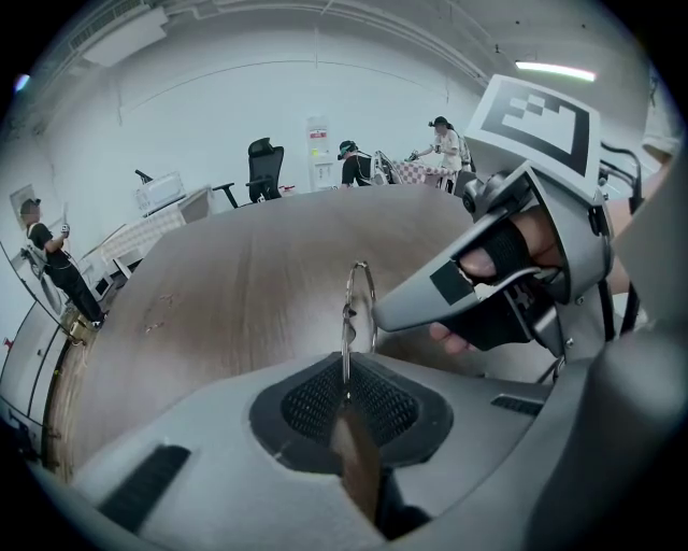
| the surface at (x=247, y=228)-the surface at (x=270, y=169) closer to camera | the surface at (x=247, y=228) |
| larger camera distance the surface at (x=433, y=236) or the surface at (x=220, y=178) | the surface at (x=220, y=178) |
| the surface at (x=243, y=155) z-depth | 5 feet |
| the surface at (x=435, y=189) depth (from camera) | 2 feet |
| depth at the surface at (x=231, y=143) | 5 feet |
| Distance (the surface at (x=270, y=169), the surface at (x=433, y=236)) | 6 feet |
| estimated 3D distance, the surface at (x=220, y=178) to the surface at (x=247, y=228) | 7 feet |
